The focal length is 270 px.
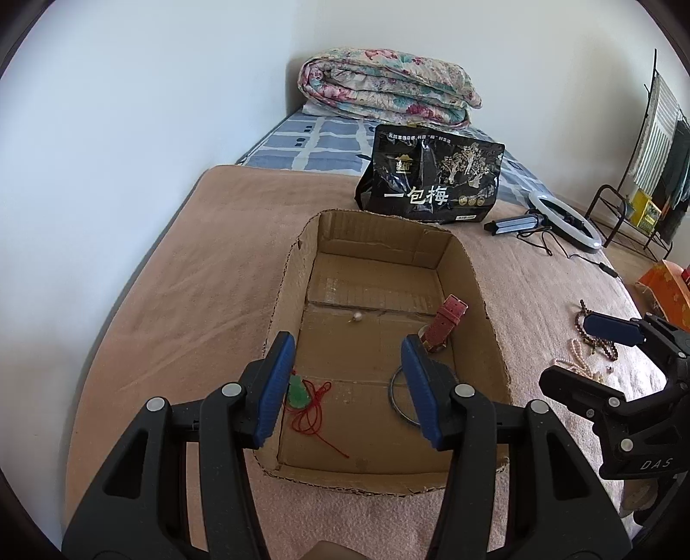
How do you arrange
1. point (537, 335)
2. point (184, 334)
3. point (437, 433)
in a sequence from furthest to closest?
point (537, 335) → point (184, 334) → point (437, 433)

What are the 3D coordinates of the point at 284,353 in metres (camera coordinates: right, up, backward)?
(-0.024, -0.032, -0.100)

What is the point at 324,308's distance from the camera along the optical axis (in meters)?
0.27

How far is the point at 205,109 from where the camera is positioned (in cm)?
37.8

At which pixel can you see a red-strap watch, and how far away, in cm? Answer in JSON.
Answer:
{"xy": [451, 319], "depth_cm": 20.8}

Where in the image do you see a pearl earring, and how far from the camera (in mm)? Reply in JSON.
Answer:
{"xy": [357, 318], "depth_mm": 262}

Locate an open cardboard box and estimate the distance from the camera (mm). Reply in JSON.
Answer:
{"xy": [302, 246], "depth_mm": 262}

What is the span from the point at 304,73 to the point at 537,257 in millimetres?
948

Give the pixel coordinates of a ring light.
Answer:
(565, 216)

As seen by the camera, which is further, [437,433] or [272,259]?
[272,259]

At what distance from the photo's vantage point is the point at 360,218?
11.65 inches

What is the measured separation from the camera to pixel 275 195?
1.367ft

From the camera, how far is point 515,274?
34.8cm

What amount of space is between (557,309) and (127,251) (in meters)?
0.61

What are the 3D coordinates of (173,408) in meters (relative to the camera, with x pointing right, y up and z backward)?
(-0.058, -0.046, -0.067)

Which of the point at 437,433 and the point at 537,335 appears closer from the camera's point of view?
the point at 437,433

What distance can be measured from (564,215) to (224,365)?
2.865 ft

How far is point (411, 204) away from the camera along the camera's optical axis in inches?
14.70

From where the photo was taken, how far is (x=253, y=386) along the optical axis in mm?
78

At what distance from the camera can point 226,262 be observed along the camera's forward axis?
0.30m

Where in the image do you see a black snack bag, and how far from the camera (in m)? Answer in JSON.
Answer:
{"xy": [431, 181], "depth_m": 0.363}

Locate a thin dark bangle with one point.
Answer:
(390, 388)

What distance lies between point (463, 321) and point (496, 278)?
0.14m
